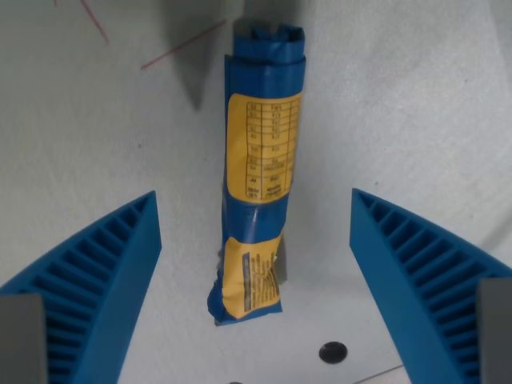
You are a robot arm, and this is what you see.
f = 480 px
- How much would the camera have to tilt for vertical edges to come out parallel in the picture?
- about 64 deg
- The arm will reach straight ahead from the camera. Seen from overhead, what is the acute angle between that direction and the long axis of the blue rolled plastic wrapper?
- about 7 deg
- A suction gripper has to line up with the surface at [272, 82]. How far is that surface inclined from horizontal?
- about 3 deg
